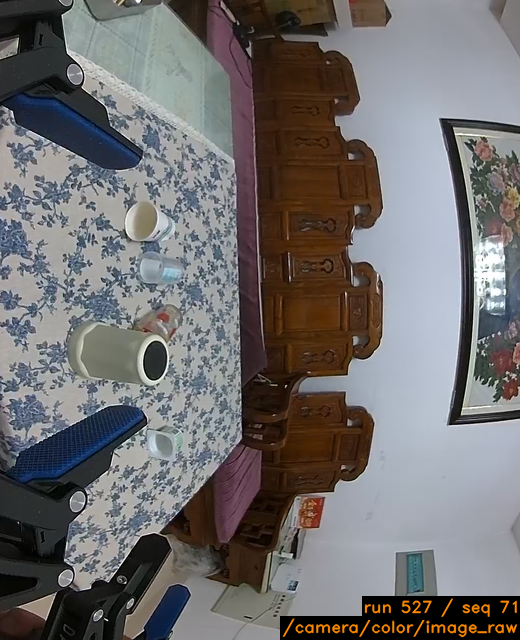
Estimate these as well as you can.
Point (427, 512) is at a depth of 166 centimeters.
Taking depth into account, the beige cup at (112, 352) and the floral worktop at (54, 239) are 18 centimeters apart.
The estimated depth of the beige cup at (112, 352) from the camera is 37 centimeters.
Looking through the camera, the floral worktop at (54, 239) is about 35 centimeters away.
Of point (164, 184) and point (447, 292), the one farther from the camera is point (447, 292).
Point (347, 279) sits 162 centimeters from the camera.
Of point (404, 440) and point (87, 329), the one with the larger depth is point (404, 440).
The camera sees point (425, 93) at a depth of 135 centimeters.
